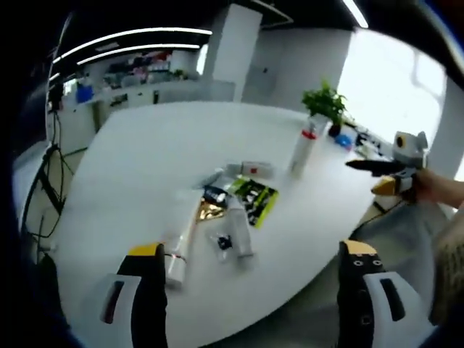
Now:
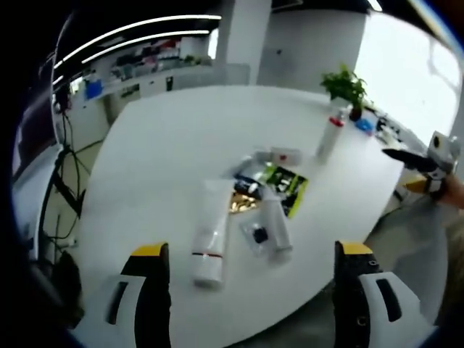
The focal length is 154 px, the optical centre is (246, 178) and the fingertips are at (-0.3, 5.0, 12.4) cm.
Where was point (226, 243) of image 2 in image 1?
[191, 249]
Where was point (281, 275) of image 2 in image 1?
[246, 282]
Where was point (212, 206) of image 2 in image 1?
[180, 214]
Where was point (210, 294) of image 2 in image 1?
[177, 296]
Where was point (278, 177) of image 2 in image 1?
[248, 189]
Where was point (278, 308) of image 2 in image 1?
[244, 315]
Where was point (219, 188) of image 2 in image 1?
[189, 198]
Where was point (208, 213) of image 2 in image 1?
[177, 220]
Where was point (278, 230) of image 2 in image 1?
[241, 237]
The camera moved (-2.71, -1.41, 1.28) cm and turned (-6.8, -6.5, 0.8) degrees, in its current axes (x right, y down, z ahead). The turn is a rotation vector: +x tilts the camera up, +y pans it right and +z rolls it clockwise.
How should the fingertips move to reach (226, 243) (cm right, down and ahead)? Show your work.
In image 1: (191, 249)
Lens distortion: too large to triangulate
Depth ≈ 21.6 cm
Right of the camera ≈ -3.0 cm
Down from the camera ≈ 9.9 cm
From the fingertips = (right, down, depth) - fingertips = (-3.0, 9.9, 21.6) - (-0.3, 5.0, 12.4) = (-2.7, 4.9, 9.2) cm
Would closing now pinch that exact spot? no
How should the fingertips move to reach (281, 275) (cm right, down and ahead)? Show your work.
In image 1: (246, 282)
Lens distortion: too large to triangulate
Depth ≈ 18.6 cm
Right of the camera ≈ 5.0 cm
Down from the camera ≈ 14.0 cm
From the fingertips = (right, down, depth) - fingertips = (5.0, 14.0, 18.6) - (-0.3, 5.0, 12.4) = (5.3, 9.0, 6.2) cm
Would closing now pinch that exact spot? no
